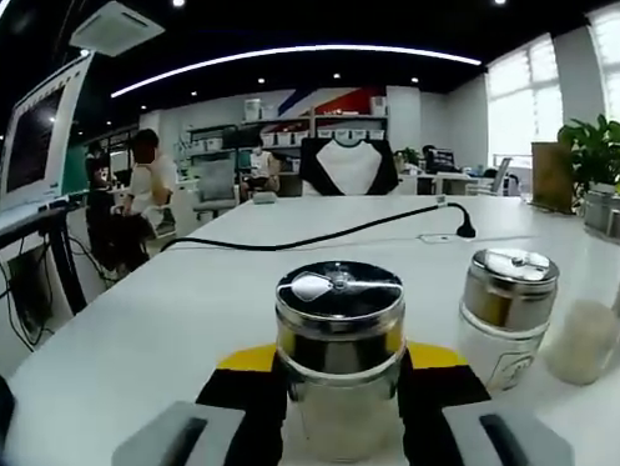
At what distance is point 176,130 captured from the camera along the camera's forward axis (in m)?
5.094

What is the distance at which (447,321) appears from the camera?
186mm

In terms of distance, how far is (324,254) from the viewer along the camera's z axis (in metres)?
0.367

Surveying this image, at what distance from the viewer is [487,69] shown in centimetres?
292.7

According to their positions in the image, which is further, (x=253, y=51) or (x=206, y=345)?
(x=253, y=51)

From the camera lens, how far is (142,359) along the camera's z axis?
153mm

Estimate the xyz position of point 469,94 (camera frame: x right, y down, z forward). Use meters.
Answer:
(2.830, -2.558, 3.636)

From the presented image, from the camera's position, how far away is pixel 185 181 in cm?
310.1

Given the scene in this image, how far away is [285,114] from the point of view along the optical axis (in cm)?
496.9

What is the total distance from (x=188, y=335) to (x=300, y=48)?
12.866 feet

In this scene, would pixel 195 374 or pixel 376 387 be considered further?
pixel 195 374

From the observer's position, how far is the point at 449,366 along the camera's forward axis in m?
0.070

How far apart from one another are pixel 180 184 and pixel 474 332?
11.415ft

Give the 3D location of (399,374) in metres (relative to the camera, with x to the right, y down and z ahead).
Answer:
(0.031, 0.052, 0.081)

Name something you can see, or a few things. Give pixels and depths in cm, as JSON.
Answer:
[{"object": "shiny chrome lid", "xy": [339, 355], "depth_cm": 6.8}, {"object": "white bench", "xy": [161, 332], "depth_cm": 18.9}]

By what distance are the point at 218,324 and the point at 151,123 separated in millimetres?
6580

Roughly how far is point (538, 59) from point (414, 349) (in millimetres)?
3834

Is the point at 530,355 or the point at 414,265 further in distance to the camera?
the point at 414,265
